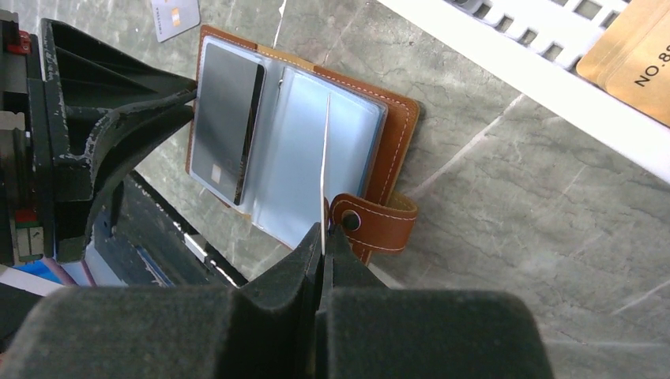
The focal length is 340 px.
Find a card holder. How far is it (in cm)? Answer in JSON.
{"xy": [373, 114], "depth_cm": 14.6}
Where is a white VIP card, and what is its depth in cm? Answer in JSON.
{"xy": [178, 21], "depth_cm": 23.2}
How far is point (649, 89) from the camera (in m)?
0.09
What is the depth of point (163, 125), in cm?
20.9
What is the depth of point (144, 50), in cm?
26.5
